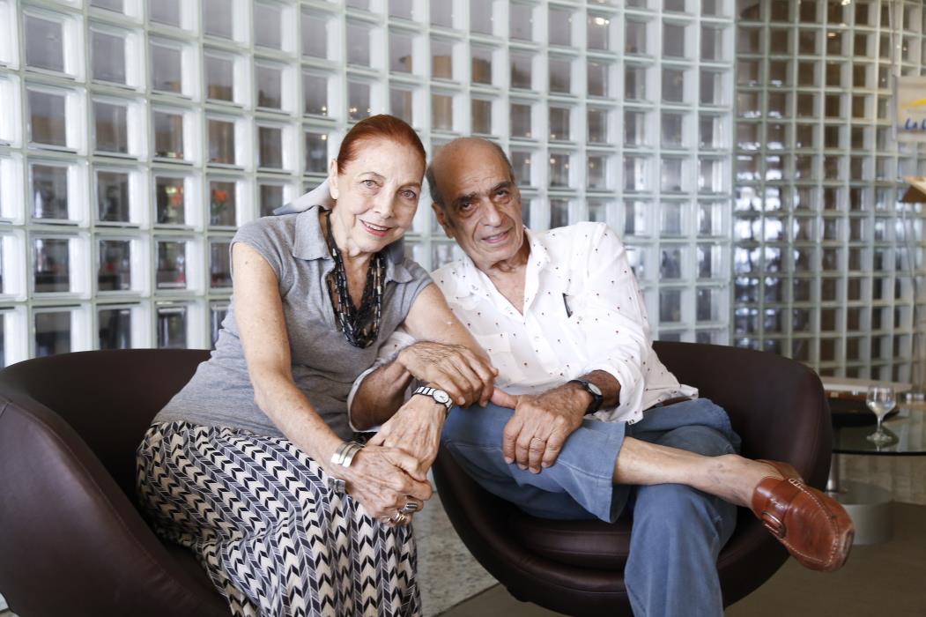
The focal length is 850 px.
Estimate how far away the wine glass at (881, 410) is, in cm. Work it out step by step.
Edges: (881, 387), (881, 447)
Physical size ≈ 18.7 cm
Size in pixels = 447 - 387 = 60 px
Distance from the camera = focal length * physical size / size in pixels = 850 * 18.7 / 60 = 264.9 cm
